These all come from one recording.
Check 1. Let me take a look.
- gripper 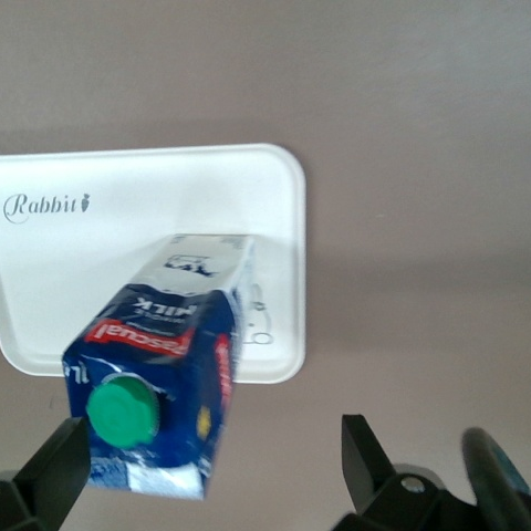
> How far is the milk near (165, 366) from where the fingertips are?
40 mm
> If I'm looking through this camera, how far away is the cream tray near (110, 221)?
380 mm
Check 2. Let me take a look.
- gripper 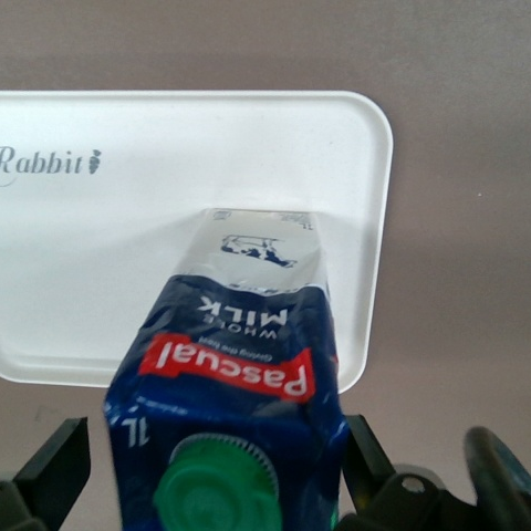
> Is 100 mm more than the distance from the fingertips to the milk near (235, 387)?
yes
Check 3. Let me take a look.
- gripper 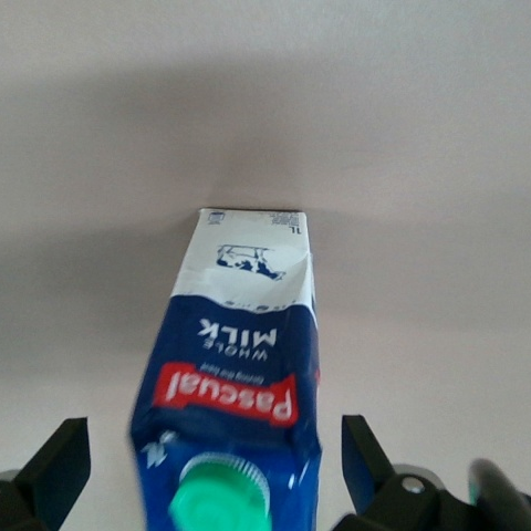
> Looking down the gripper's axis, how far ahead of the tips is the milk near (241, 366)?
18 mm
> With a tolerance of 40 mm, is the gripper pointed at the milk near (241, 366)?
yes
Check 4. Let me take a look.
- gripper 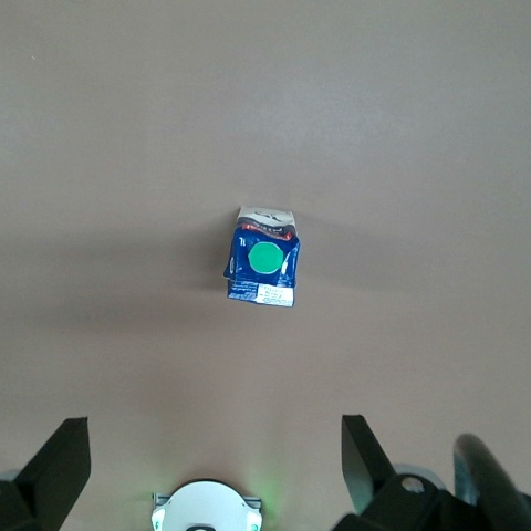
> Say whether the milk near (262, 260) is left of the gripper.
no
